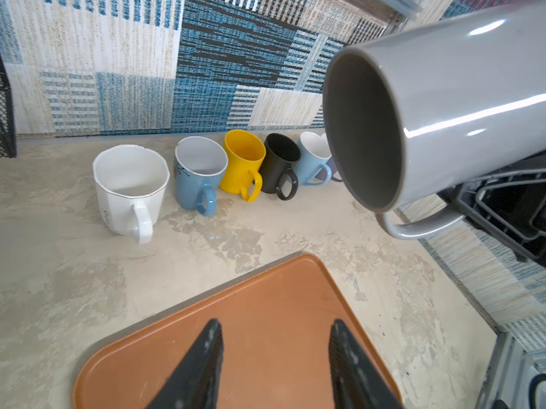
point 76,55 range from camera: 37.4 cm.
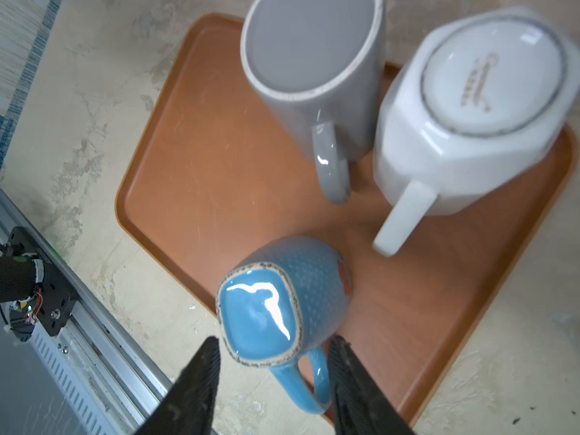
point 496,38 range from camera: 10.1 cm.
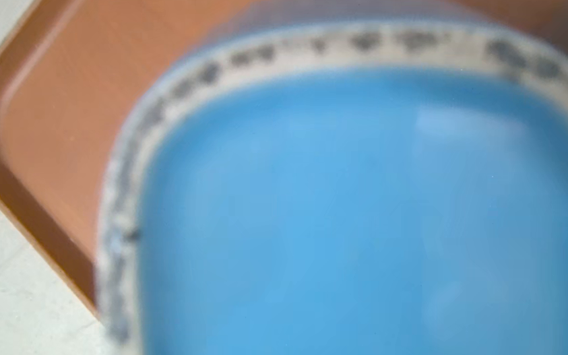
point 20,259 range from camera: 23.7 cm.
